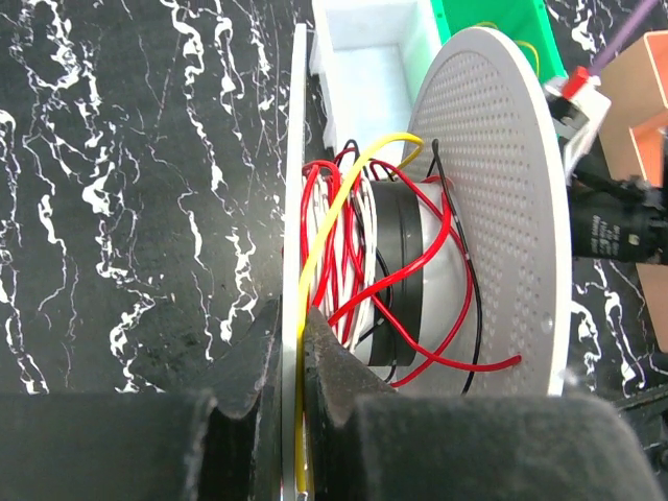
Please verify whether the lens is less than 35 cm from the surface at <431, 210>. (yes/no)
Yes
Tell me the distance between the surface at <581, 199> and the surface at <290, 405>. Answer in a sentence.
It comes to 31.8 cm.
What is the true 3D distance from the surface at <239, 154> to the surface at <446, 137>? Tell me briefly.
Estimated: 33.8 cm.
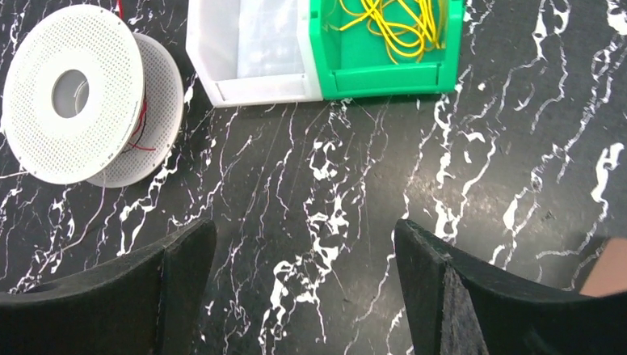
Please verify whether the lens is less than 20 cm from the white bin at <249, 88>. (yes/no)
No
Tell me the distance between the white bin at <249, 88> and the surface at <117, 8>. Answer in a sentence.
It comes to 26.1 cm.
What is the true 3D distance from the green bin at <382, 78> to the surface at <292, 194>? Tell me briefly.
Estimated: 14.8 cm.
